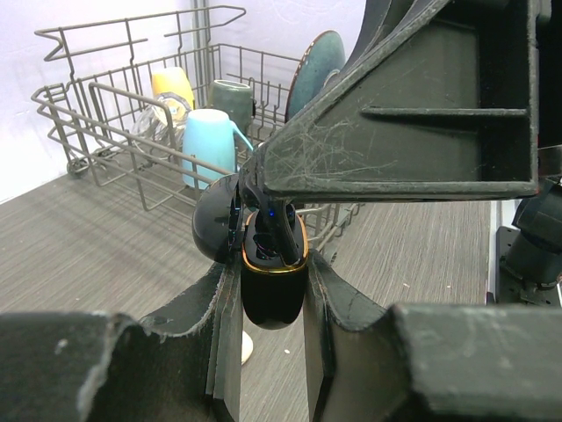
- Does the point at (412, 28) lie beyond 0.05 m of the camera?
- yep
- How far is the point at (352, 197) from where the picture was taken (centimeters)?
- 9.5 cm
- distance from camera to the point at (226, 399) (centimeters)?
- 8.3 cm
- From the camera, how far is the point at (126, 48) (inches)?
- 24.8 in
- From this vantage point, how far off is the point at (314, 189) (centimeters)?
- 9.0 cm
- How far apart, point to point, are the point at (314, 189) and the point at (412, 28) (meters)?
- 0.055 m
